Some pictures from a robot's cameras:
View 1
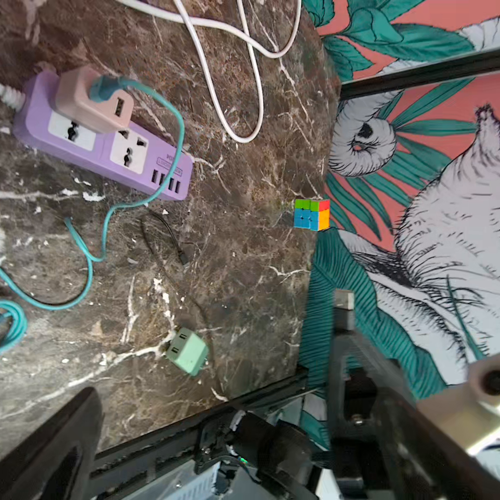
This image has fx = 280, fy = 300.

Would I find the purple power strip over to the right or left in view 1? left
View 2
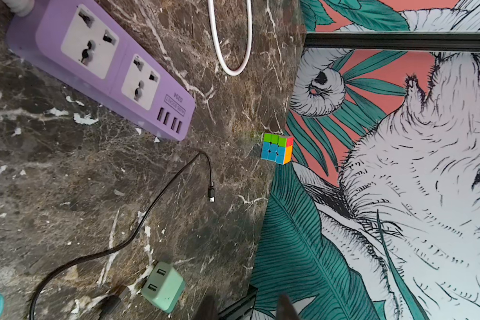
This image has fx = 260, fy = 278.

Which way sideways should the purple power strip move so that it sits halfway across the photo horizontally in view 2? right
